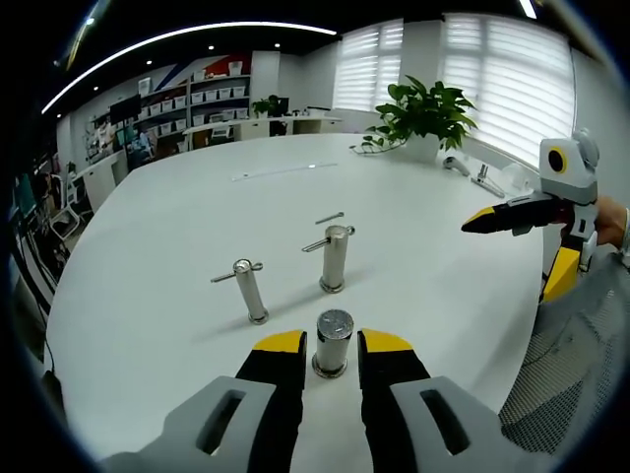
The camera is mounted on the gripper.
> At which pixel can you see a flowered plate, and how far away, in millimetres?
I can't spot any flowered plate.
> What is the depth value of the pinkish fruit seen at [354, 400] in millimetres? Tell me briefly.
I'd need a view that shows the pinkish fruit, and this one doesn't.
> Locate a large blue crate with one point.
I can't find the large blue crate in this picture.
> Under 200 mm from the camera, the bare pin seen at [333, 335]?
Yes
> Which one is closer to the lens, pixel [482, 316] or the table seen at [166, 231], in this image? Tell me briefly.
Pixel [482, 316] is closer to the camera.
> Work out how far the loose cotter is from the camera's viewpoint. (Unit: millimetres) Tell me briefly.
The camera is 314 mm from the loose cotter.
